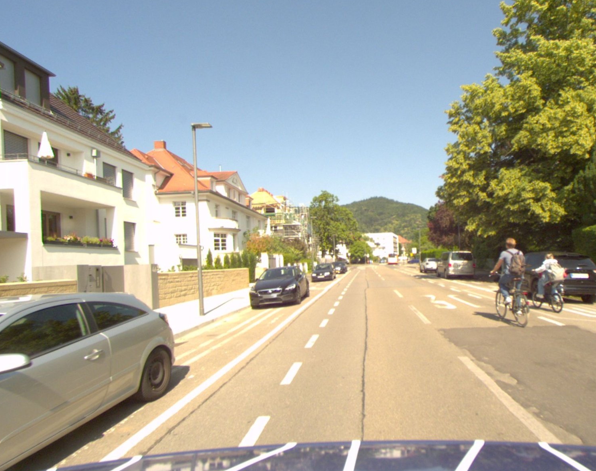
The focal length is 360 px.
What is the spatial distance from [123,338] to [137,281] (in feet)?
33.0

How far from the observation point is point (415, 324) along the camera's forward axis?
27.0 feet

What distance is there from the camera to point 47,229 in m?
18.5

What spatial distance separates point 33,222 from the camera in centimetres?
1502

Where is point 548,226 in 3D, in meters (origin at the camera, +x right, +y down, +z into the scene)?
(14.98, -0.58, 19.54)

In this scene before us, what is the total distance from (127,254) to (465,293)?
60.4 ft

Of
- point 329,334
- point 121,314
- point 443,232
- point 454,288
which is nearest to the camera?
point 121,314

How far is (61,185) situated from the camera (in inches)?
645

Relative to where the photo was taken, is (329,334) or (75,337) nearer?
(75,337)

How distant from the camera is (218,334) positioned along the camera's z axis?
977 cm

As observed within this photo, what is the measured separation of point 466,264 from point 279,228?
43.2 m

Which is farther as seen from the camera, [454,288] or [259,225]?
[259,225]

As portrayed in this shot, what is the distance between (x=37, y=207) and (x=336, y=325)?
40.4 feet

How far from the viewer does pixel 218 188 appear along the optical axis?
42209mm

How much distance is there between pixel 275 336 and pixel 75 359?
17.5 ft

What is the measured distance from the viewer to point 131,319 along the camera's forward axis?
470 centimetres

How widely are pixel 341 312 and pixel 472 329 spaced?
453 cm

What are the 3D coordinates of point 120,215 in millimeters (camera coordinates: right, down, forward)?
(-8349, -890, 19689)

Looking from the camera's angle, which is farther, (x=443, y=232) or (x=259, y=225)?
(x=259, y=225)

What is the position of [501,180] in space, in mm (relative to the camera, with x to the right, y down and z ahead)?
(11121, -2957, 18353)

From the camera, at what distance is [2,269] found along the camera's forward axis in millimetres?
14873

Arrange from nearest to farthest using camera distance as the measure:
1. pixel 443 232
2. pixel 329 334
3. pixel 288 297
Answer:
pixel 329 334 → pixel 288 297 → pixel 443 232

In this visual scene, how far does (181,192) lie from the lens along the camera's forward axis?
35444mm
